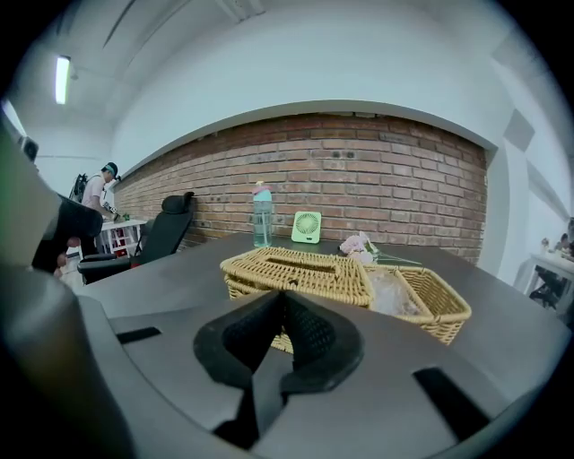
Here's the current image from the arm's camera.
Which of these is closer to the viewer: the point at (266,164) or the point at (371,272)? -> The point at (371,272)
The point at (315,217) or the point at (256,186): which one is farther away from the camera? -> The point at (315,217)
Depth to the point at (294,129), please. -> Roughly 657 millimeters
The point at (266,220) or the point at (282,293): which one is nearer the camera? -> The point at (282,293)
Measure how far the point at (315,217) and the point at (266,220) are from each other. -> Roughly 252 millimeters
